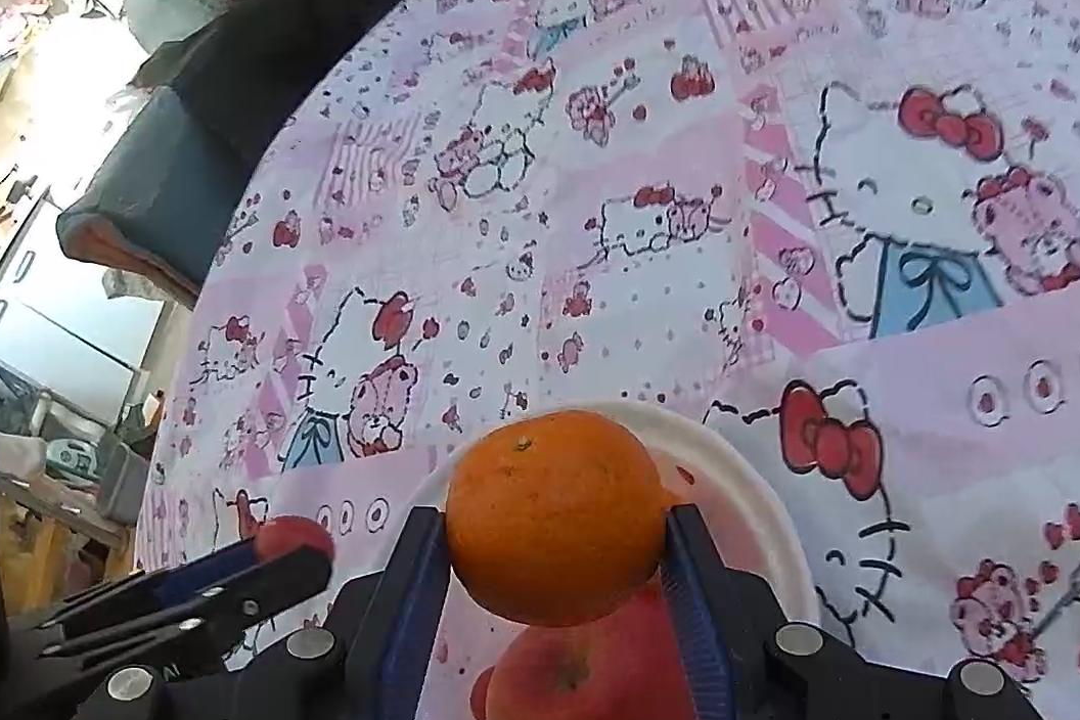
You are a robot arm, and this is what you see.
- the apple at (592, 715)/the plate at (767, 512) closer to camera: The apple.
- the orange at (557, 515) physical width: 42 mm.
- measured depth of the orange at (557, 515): 105 mm.
